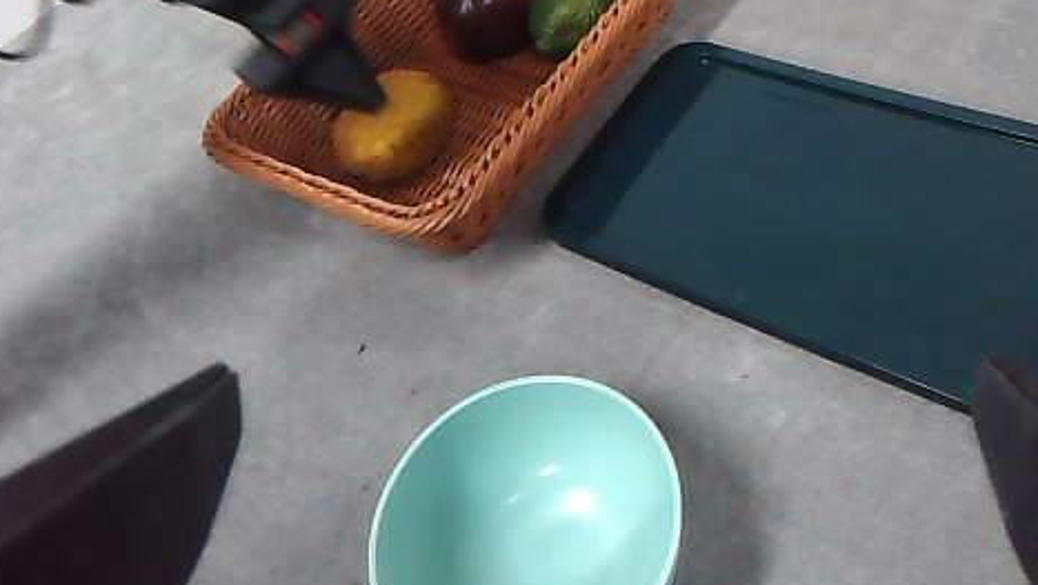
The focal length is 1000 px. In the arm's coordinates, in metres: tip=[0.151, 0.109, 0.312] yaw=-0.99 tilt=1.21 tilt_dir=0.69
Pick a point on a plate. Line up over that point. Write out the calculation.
Plate: pixel (845, 210)
Where the gripper would land: below the image
Offset right in the image ≈ 0.049 m
Offset up in the image ≈ 0.279 m
Image right, in the arm's axes = (cos(yaw), sin(yaw)) = (cos(-0.99), sin(-0.99)) = (0.549, -0.836)
Image up, in the arm's axes = (-sin(yaw), cos(yaw)) = (0.836, 0.549)
Move = offset right × image right + offset up × image up = 0.049 × (0.549, -0.836) + 0.279 × (0.836, 0.549) = (0.260, 0.112) m
Target = tip + move = (0.151, 0.109) + (0.260, 0.112) = (0.411, 0.221) m
Distance to move = √(0.260² + 0.112²) = 0.283 m
Lined up before moving (within 0.02 m)? 0.283 ≥ 0.02, so no
